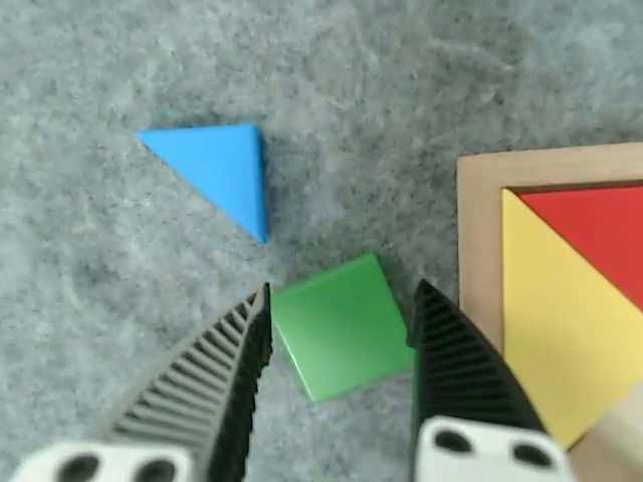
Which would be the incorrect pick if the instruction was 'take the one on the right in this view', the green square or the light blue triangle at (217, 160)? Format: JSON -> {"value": "the light blue triangle"}
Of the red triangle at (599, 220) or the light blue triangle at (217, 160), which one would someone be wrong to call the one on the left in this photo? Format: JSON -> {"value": "the red triangle"}
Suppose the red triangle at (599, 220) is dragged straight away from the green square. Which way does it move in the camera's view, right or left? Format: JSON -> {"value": "right"}
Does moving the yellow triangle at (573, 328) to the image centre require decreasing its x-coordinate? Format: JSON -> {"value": "yes"}
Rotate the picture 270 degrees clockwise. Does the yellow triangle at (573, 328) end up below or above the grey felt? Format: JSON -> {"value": "above"}
